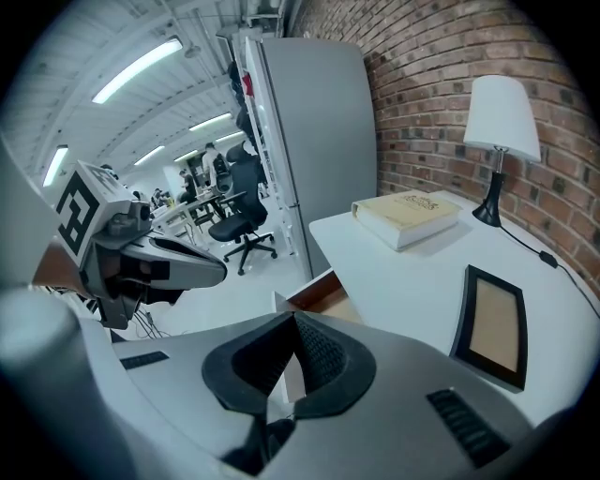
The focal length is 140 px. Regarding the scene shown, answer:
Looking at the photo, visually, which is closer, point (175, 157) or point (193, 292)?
point (193, 292)

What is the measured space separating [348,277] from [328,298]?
0.956 feet

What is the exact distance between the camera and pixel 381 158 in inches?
27.82

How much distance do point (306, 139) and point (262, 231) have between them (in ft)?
5.31

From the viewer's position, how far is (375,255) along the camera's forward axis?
22.9 cm

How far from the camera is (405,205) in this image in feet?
0.85

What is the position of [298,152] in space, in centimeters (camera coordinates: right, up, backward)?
(-0.1, 39.7, -57.5)

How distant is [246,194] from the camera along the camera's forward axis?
1.11 meters

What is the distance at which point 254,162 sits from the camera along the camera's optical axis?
1.18 m

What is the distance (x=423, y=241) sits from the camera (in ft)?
0.72

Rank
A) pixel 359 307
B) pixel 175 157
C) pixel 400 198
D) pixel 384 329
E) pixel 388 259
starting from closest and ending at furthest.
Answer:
pixel 384 329
pixel 359 307
pixel 388 259
pixel 400 198
pixel 175 157

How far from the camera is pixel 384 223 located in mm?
234

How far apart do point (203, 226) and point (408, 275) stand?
350.7cm

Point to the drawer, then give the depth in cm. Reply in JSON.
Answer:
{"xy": [321, 289], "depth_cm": 44.4}

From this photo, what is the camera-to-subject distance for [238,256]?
165.1 centimetres

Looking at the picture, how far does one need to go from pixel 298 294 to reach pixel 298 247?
1.483 feet

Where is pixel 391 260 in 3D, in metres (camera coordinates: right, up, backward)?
(0.153, -0.032, -0.210)

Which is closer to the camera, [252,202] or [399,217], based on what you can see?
[399,217]
